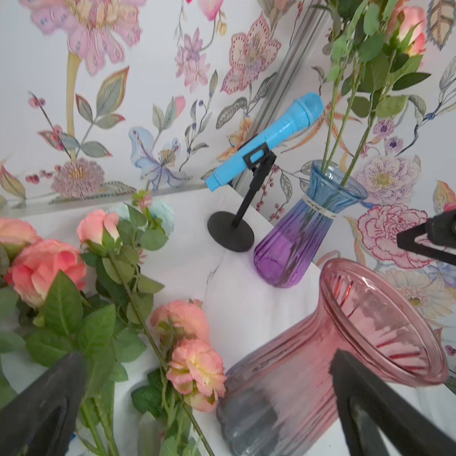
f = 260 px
<question>If the camera image were flipped horizontally, on which side of the blue microphone would the pink rose at (49, 257) appear, right or left?</question>
<answer>Right</answer>
<question>Would telling the robot to swing its gripper leftward in the camera frame send it away from it or toward it, with respect to the pink rose at (49, 257)?</question>
<answer>Toward it</answer>
<question>If horizontal pixel positions are counted from the image's left edge, is the blue microphone's value larger or smaller than the gripper's?</question>
<answer>Larger</answer>
